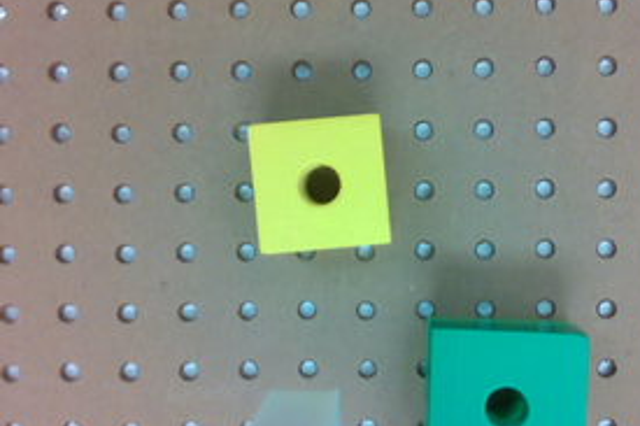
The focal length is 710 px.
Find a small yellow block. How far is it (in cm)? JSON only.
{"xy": [320, 168], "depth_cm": 28.6}
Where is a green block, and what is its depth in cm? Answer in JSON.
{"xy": [506, 380], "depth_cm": 27.2}
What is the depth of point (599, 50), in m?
0.30
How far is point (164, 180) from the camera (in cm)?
30.1
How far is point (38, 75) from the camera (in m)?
0.30
